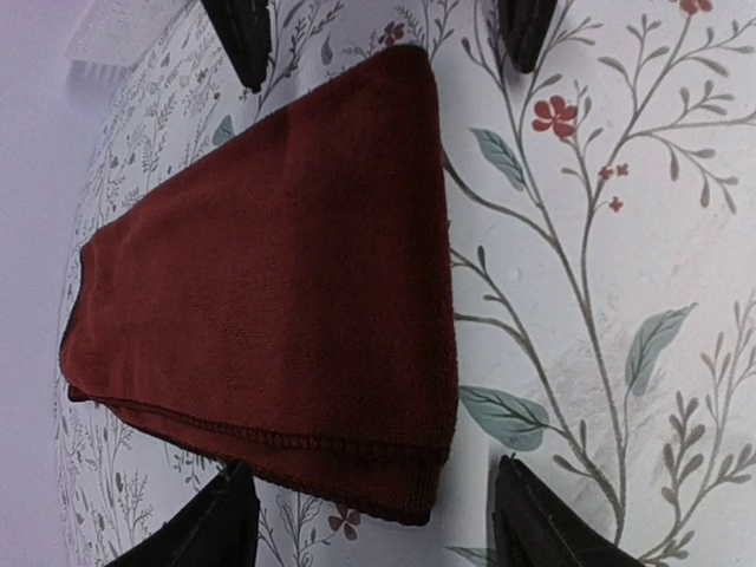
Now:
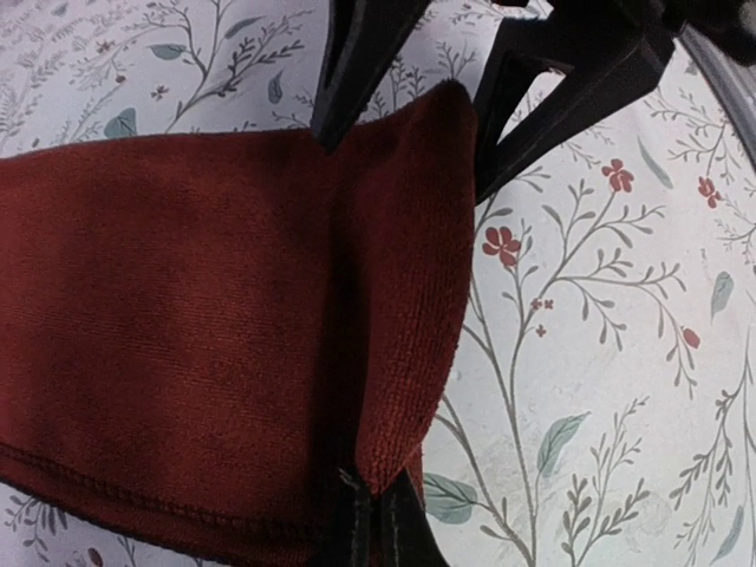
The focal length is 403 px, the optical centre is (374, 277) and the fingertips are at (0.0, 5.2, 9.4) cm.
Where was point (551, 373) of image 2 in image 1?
[635, 256]
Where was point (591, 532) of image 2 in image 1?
[705, 476]
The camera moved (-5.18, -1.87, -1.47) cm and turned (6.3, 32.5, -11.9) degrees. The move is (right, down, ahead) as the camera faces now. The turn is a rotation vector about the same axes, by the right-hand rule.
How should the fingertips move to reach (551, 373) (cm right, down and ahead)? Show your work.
In image 1: (635, 256)
Lens distortion: large, but it has little effect on this depth
Corrected for the turn = (635, 256) rotated by (-6.3, -32.5, 11.9) degrees = (373, 325)
Disparity in x = 373 - 551 = -178 px
Pixels from centre = 373 - 374 = -1 px
Depth = (focal length × move right - pixels from centre × move ahead) / disparity = (403 × (-5.18) - (-1) × (-1.47)) / (-178) = (-2087.54 - 1.47) / (-178) = -2089.01 / (-178) = 11.7 cm
Right of the camera ≈ 5.6 cm
Down from the camera ≈ 3.0 cm
From the fingertips = (right, down, depth) - fingertips = (5.6, 3.0, 11.7) - (0.0, 5.2, 9.4) = (5.6, -2.2, 2.3) cm
Between the fingers? no
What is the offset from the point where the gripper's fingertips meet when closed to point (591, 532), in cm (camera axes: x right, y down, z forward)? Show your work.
In image 1: (705, 476)
Lens distortion: large, but it has little effect on this depth
Corrected for the turn = (705, 476) rotated by (-6.3, -32.5, 11.9) degrees = (391, 519)
Disparity in x = 391 - 591 = -200 px
Pixels from centre = 391 - 374 = 17 px
Depth = (focal length × move right - pixels from centre × move ahead) / disparity = (403 × (-5.18) - 17 × (-1.47)) / (-200) = (-2087.54 - (-24.99)) / (-200) = -2062.55 / (-200) = 10.3 cm
Right of the camera ≈ 7.3 cm
Down from the camera ≈ 8.5 cm
From the fingertips = (right, down, depth) - fingertips = (7.3, 8.5, 10.3) - (0.0, 5.2, 9.4) = (7.3, 3.3, 0.9) cm
Between the fingers? no
